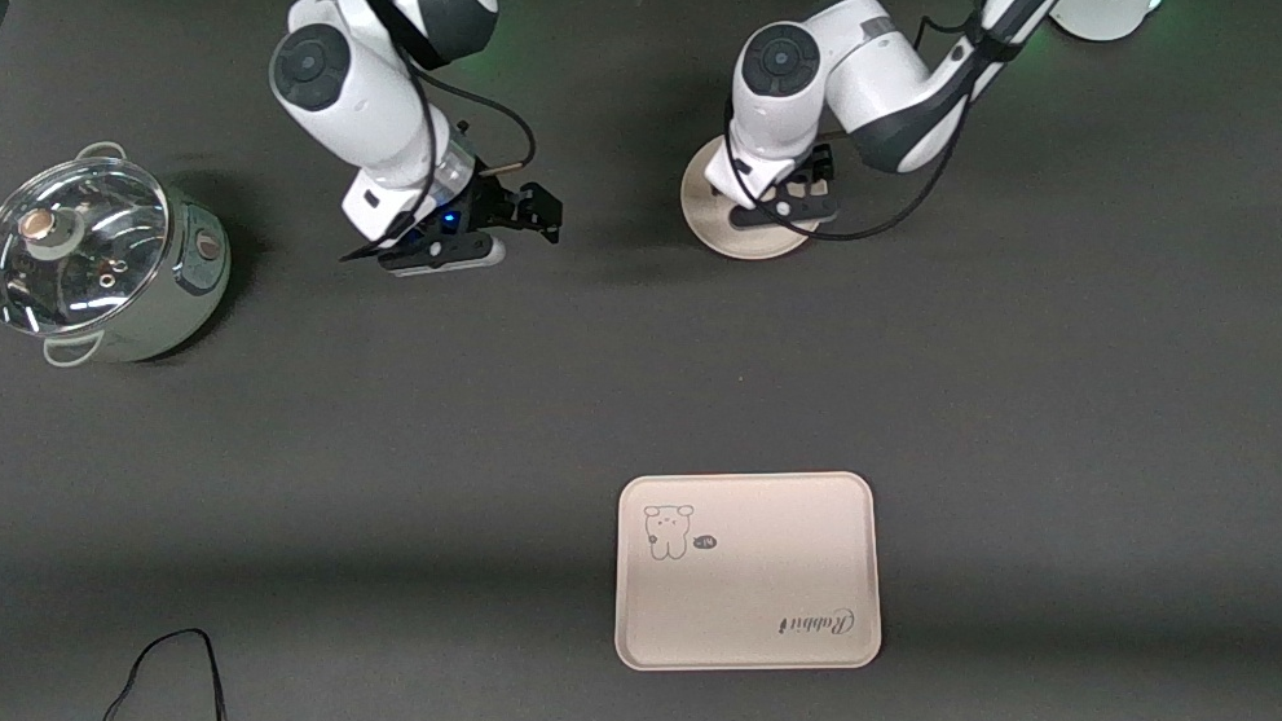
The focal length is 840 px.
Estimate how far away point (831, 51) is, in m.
0.75
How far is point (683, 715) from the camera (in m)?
0.95
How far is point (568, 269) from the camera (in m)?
1.14
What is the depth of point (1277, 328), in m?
1.06
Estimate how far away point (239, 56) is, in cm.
128.7
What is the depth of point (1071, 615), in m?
0.96
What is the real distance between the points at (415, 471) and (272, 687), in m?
0.28
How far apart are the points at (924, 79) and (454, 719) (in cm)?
85.2
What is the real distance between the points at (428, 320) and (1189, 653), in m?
1.00
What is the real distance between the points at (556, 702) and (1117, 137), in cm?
102.2
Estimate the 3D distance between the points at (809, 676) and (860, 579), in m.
0.12
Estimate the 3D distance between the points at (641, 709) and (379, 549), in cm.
36.6
